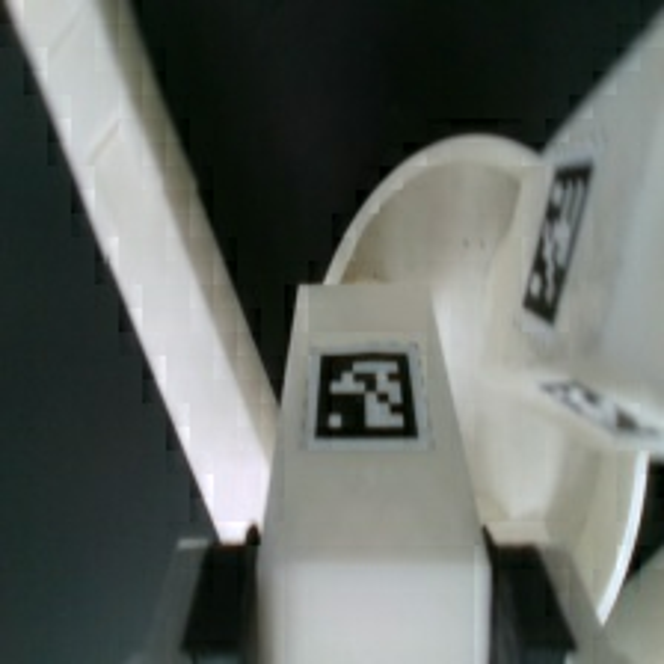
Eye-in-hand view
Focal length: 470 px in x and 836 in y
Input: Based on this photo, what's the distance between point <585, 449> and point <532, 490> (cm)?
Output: I'd say 1.9 centimeters.
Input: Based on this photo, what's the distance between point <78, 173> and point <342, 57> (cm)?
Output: I'd say 8.6 centimeters.
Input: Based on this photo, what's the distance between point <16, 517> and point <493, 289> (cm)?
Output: I'd say 18.8 centimeters.
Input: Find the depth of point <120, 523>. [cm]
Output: Maybe 18.2 centimeters.
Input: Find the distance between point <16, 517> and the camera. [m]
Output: Roughly 0.184 meters.
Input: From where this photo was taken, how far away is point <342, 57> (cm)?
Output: Maybe 16.3 centimeters.
